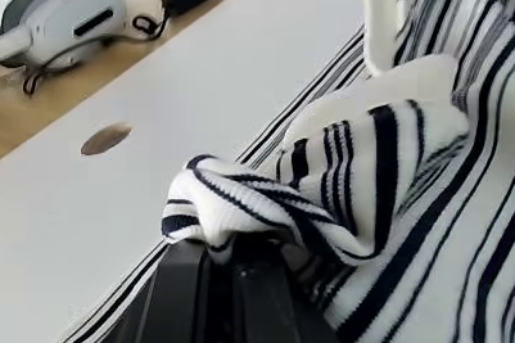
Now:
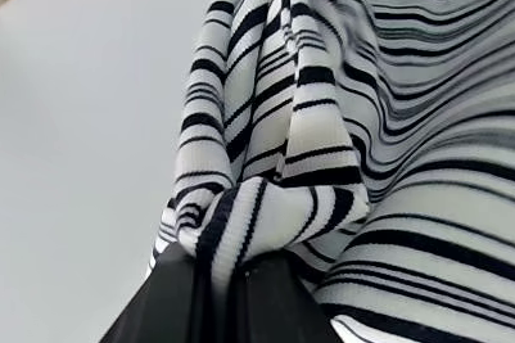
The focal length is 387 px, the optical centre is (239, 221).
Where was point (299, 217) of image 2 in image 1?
moved
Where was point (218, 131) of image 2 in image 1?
moved
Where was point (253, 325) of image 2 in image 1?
on the gripper
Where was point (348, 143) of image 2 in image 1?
moved
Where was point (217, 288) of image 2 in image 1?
moved
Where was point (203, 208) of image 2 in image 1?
on the gripper
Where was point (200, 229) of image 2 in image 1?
on the gripper
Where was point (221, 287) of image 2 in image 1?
moved
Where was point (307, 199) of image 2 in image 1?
moved
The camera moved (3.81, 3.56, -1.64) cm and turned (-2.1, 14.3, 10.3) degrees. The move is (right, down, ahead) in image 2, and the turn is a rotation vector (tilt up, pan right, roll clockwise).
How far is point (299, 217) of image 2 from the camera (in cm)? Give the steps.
In image 1: it moved, so can't triangulate
Depth ≈ 7.7 cm
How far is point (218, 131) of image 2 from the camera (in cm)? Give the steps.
In image 1: it moved, so can't triangulate
Depth ≈ 10.3 cm
